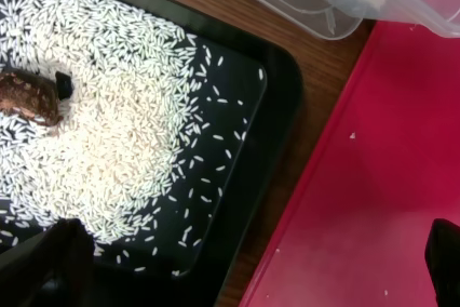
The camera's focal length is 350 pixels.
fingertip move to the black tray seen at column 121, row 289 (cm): 9 to the left, 14 down, 9 forward
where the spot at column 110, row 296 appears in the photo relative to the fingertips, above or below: below
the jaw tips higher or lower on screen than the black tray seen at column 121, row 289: higher
